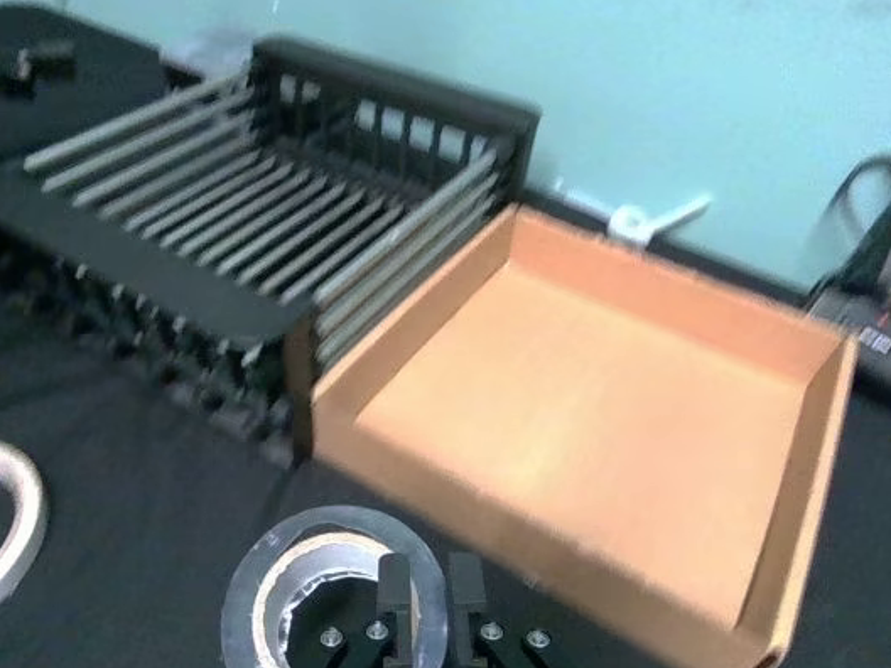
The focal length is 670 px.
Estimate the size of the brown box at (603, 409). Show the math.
Actual span ≈ 20.4 cm
Edges: (411, 295), (814, 535)
Span in the image = √((814 - 411)² + (535 - 295)²) = 469 px
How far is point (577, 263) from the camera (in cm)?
40.3
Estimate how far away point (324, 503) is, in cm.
29.2
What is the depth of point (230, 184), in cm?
46.3
